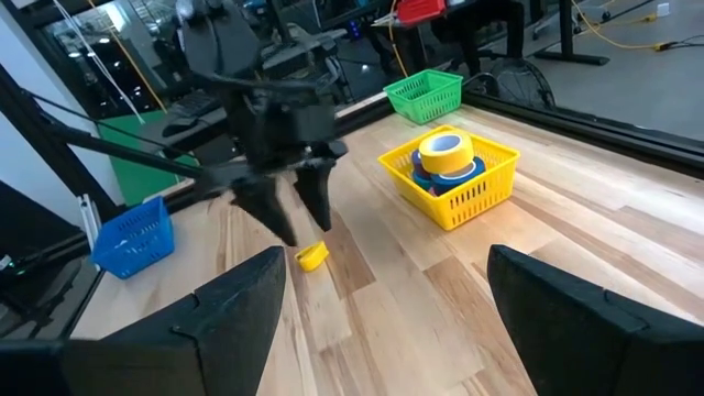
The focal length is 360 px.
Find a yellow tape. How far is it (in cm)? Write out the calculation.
Pixel: (311, 256)
Opposite edges: (299, 264), (327, 250)
Size in pixels = sqrt((327 - 299)^2 + (264 - 250)^2) = 31 px
Actual size ≈ 3.7 cm
Depth = focal length * actual size / size in pixels = 360 * 3.7 / 31 = 43.0 cm
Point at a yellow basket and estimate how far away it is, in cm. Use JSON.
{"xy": [475, 197], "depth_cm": 38.5}
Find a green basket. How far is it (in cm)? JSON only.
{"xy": [431, 94], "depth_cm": 65.5}
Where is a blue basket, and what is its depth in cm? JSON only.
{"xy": [116, 254], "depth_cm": 55.2}
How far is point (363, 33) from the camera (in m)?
3.336
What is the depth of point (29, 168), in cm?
261.8
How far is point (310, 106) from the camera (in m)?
0.343
